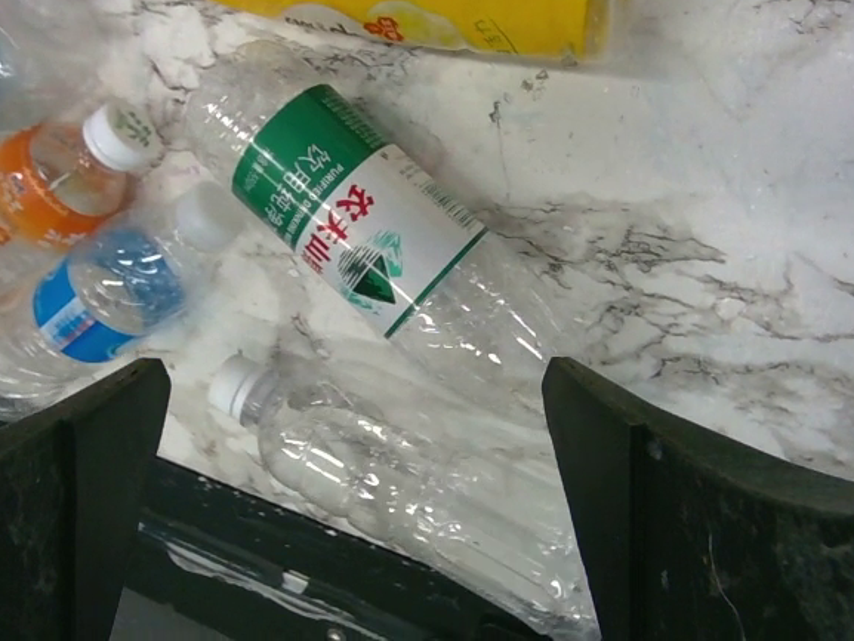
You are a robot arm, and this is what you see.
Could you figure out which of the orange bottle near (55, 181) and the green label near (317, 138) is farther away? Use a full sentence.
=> Of the orange bottle near (55, 181) and the green label near (317, 138), the one farther from the camera is the orange bottle.
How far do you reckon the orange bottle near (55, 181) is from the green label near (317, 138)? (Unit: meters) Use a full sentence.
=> The Euclidean distance from the orange bottle near (55, 181) to the green label near (317, 138) measures 0.147m.
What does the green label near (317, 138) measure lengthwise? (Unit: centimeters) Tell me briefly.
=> Lengthwise, the green label near (317, 138) comes in at around 5.7cm.
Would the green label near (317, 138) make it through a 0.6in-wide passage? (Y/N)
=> N.
